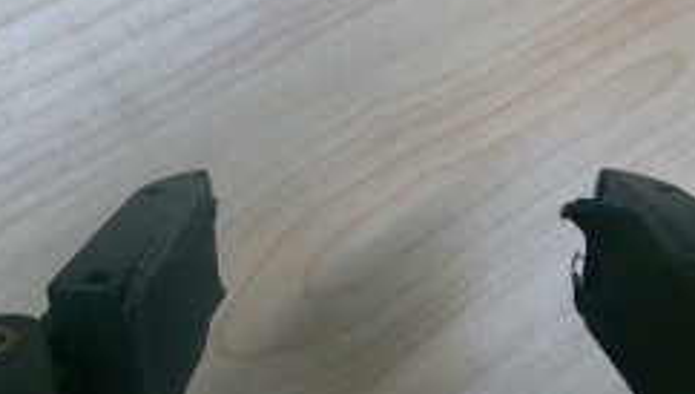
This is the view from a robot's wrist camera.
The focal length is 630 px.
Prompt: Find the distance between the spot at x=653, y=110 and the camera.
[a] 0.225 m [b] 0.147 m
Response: [b] 0.147 m

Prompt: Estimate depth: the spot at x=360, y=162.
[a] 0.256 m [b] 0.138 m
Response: [b] 0.138 m

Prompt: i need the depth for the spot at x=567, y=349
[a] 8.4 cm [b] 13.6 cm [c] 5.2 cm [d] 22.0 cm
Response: [b] 13.6 cm

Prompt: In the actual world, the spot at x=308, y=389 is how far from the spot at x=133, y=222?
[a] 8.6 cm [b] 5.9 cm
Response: [b] 5.9 cm

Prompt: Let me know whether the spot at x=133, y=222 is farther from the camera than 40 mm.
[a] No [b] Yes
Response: [b] Yes

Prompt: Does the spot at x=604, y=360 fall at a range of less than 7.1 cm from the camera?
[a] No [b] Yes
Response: [a] No

